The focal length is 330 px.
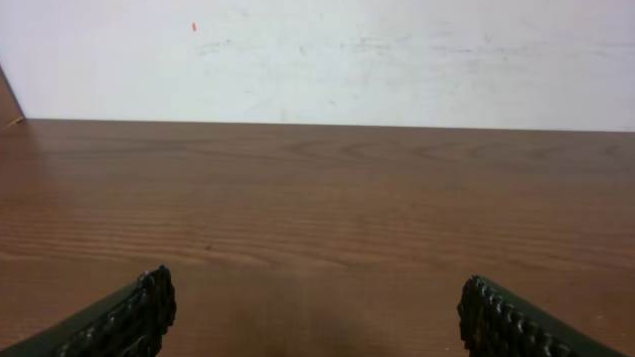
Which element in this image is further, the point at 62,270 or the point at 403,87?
the point at 403,87

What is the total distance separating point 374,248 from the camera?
1.122 feet

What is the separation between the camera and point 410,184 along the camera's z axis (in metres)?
0.45

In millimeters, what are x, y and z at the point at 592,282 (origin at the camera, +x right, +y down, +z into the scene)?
(262, 99, 307)

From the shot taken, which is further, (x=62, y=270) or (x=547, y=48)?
(x=547, y=48)

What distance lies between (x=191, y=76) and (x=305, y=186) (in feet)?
1.00

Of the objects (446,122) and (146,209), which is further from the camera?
(446,122)

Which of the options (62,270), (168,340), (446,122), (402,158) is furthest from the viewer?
(446,122)

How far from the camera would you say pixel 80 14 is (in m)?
0.52

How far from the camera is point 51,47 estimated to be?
21.50 inches

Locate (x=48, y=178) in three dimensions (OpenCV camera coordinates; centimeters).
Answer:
(-36.7, 0.0, 44.3)

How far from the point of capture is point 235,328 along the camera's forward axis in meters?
0.26

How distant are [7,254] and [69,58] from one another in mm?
382

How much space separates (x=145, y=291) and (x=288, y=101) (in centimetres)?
53.4

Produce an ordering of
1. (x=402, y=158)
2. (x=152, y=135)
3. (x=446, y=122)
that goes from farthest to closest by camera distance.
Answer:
(x=446, y=122) → (x=152, y=135) → (x=402, y=158)

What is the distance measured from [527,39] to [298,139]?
40.9 cm

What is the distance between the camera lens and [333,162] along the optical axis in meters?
0.49

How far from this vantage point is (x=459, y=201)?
414 mm

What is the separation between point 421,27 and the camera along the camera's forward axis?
1.704 feet

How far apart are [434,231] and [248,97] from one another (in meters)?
0.39

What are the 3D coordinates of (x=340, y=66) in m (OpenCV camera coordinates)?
(0.039, -0.189, 0.554)

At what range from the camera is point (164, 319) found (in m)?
0.09

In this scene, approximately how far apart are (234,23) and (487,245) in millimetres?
481
